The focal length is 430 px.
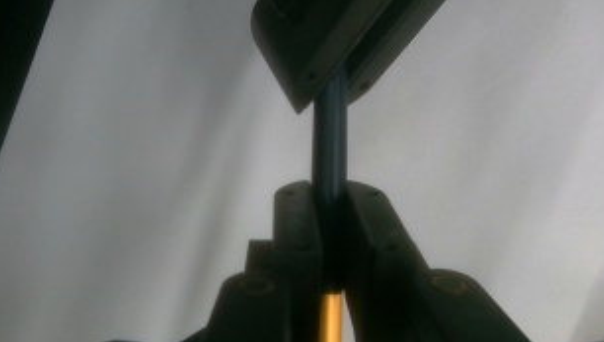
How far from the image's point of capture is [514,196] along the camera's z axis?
196 mm

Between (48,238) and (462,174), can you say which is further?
(462,174)

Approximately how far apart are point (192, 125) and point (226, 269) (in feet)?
0.18

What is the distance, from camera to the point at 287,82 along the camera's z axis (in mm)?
93

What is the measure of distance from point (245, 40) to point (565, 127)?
0.493 ft

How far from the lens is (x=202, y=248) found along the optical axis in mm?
153

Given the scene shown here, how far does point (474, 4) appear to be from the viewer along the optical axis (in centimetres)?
17.5

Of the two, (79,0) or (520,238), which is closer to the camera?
(79,0)

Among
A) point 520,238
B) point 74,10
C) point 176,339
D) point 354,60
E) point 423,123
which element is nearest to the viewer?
point 354,60

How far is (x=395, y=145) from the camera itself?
173 mm

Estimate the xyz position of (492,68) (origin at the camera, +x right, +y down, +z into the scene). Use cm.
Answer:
(7.9, -4.2, 18.2)

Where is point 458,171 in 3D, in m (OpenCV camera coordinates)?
(0.066, 0.000, 0.184)

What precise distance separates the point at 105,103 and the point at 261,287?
0.10 meters

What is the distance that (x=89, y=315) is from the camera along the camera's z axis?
5.65 inches

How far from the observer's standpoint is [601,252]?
220 mm

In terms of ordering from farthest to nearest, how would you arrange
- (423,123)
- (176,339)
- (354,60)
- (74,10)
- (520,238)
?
(520,238), (423,123), (176,339), (74,10), (354,60)

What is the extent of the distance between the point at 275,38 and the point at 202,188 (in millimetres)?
74

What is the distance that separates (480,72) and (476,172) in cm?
4.2

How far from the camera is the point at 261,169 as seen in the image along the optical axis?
0.512 feet

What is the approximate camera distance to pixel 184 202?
0.488 feet

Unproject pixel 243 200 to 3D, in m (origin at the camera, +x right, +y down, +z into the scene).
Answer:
(-0.021, 0.011, 0.156)

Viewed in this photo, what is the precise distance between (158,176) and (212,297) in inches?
1.93

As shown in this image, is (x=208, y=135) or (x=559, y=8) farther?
(x=559, y=8)
